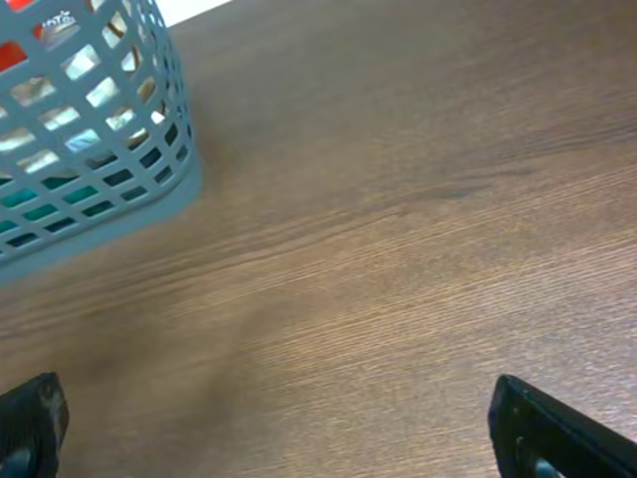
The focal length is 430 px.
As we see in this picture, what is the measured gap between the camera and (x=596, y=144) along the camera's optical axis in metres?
0.335

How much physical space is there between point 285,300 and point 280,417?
8.2cm

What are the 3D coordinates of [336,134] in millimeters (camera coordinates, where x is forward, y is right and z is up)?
(398, 15, 95)

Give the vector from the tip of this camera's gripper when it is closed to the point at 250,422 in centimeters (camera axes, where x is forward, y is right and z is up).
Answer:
(18.5, -3.6, -8.6)

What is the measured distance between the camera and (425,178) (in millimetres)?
351

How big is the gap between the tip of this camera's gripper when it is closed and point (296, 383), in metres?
0.203

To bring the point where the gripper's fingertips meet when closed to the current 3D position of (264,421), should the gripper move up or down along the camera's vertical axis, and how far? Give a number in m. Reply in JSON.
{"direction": "down", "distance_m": 0.084}

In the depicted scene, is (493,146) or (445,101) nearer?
(493,146)

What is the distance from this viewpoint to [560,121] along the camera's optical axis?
0.352 m

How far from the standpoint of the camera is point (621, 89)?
35.6 centimetres

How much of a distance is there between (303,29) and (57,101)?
0.327 meters

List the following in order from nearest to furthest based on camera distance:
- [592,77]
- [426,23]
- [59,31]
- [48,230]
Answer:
1. [59,31]
2. [48,230]
3. [592,77]
4. [426,23]

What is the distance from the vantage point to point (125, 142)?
295mm

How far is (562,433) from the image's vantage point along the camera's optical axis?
7.5 centimetres

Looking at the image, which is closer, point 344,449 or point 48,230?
point 344,449

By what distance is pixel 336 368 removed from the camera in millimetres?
287

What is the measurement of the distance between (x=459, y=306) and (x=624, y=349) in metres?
0.090

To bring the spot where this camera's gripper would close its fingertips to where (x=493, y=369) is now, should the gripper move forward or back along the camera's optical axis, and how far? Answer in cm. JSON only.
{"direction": "forward", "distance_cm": 17.4}

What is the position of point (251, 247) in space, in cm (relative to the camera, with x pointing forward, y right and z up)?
(35.2, -5.6, -0.7)

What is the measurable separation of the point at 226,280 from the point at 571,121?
29.6 cm

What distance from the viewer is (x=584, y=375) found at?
0.257 m

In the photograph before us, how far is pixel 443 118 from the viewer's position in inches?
14.93

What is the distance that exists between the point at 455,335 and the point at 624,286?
0.104m

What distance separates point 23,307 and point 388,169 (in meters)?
0.351

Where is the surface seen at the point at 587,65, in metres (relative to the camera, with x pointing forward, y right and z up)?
(0.376, 0.221, 0.144)

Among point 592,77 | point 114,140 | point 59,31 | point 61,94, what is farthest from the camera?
point 592,77
